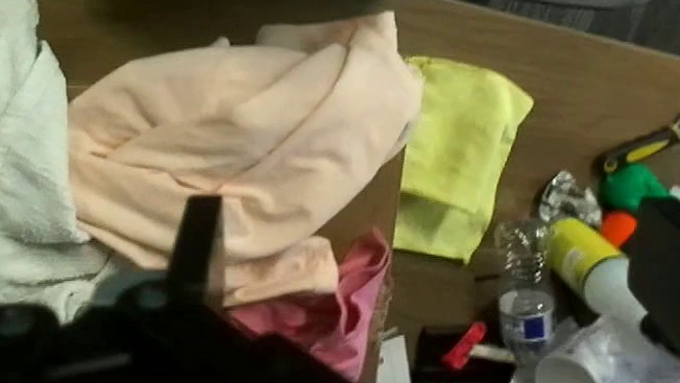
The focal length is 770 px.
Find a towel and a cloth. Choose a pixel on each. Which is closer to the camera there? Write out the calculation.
Towel: pixel (21, 255), depth ~ 50.9 cm
Cloth: pixel (476, 105), depth ~ 83.2 cm
Comparison: 50.9 < 83.2
Closer to the camera: towel
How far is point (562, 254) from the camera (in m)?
0.87
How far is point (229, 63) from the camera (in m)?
0.52
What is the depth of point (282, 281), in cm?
55.0
